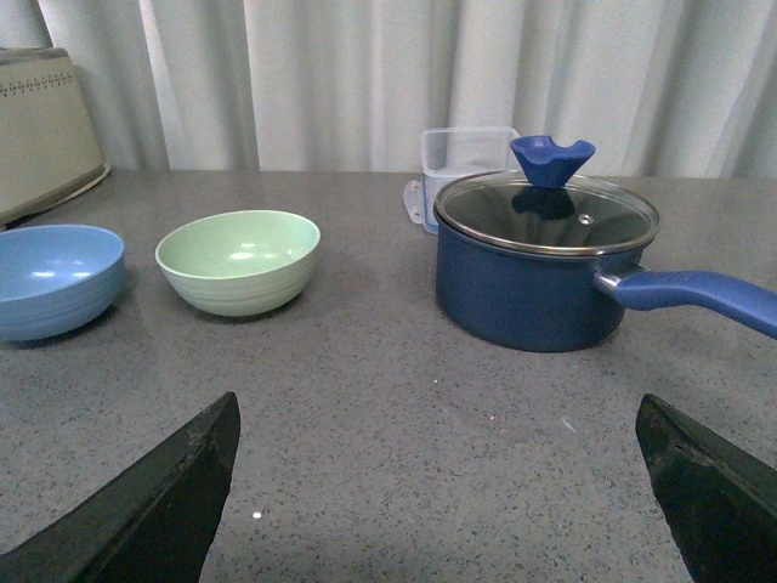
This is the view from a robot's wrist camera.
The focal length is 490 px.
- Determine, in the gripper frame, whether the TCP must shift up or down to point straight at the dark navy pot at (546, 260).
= down
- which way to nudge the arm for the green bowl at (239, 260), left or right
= left
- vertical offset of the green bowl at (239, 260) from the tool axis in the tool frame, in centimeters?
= down: 13.4
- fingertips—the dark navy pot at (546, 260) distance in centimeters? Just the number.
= 24.1
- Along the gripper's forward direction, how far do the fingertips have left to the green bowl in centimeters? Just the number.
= 34.6
